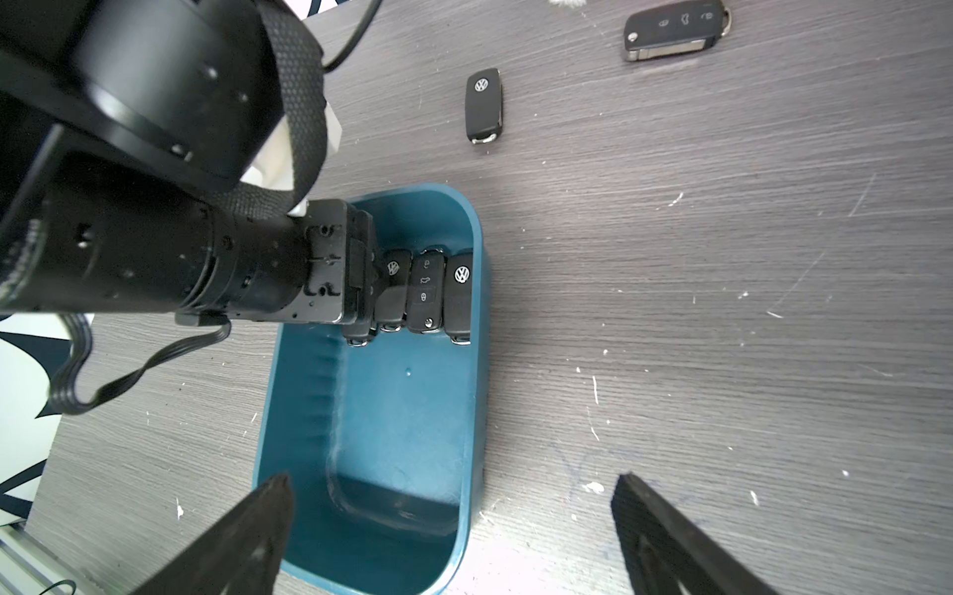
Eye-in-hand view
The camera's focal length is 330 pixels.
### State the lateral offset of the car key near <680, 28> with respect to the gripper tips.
Around 16.0 cm right.

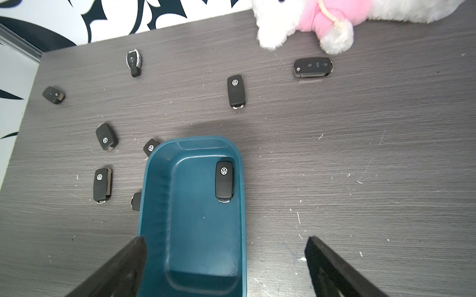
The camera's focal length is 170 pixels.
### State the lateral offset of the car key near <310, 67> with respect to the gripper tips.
Around 14.8 cm right.

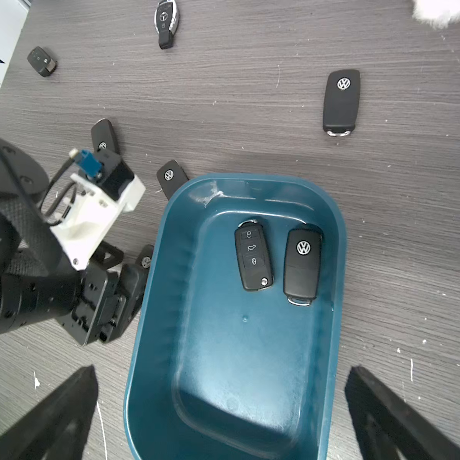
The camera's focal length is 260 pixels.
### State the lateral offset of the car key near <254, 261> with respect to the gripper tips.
Around 2.3 cm right.

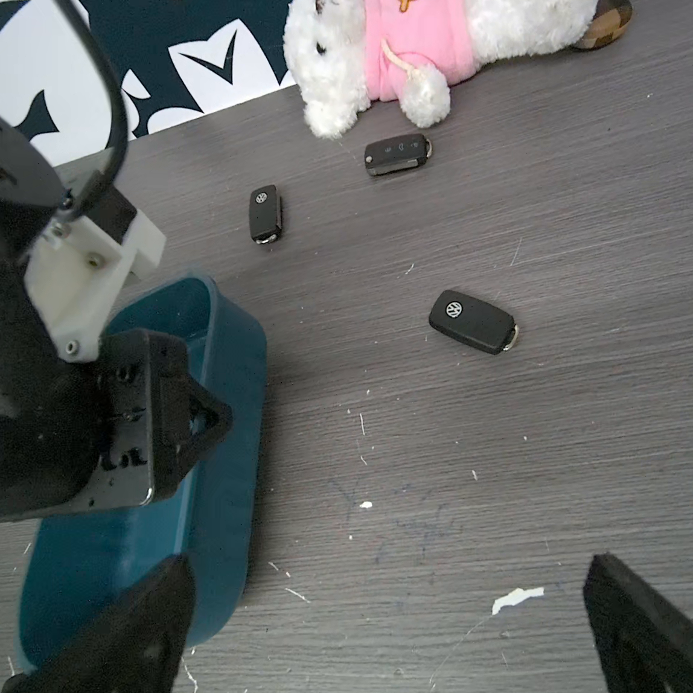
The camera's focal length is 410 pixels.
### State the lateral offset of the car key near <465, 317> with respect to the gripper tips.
Around 4.7 cm right.

